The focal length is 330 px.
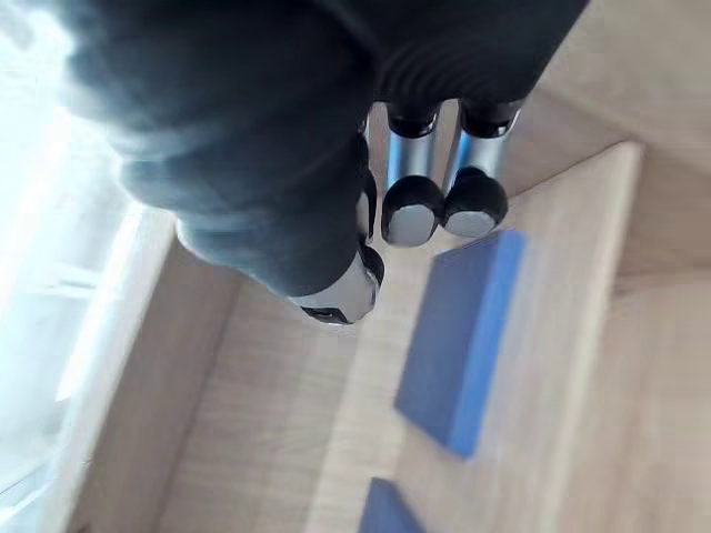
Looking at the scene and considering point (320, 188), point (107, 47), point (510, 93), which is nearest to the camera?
point (107, 47)

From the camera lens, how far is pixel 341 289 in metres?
0.088

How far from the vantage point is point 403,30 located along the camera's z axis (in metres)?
0.059

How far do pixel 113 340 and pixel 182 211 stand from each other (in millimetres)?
236

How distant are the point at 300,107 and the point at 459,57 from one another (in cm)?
3.8

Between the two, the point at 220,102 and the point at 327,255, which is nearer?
the point at 220,102

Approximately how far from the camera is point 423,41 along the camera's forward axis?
0.202 feet

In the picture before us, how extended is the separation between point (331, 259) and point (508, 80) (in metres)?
0.059

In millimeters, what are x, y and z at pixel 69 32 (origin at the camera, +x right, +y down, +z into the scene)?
(-34, -30, 40)

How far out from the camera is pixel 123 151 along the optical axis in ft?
0.173

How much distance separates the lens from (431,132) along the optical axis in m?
0.131

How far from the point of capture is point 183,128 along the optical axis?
4.8 centimetres

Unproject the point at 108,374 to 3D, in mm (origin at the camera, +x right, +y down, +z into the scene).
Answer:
(-169, 68, 237)

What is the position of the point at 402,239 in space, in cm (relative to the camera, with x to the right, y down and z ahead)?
(2.2, -1.6, 12.9)

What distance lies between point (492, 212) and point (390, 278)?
505 mm

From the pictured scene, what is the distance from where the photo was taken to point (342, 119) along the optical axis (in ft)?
0.192

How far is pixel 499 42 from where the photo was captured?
2.59 inches

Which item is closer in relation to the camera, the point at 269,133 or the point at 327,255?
the point at 269,133

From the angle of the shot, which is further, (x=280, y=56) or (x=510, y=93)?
(x=510, y=93)

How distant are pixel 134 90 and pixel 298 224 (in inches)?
1.23

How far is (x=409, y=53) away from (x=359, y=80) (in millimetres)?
13

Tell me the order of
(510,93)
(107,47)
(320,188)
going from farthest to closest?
(510,93), (320,188), (107,47)

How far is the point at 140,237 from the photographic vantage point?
25.7 cm
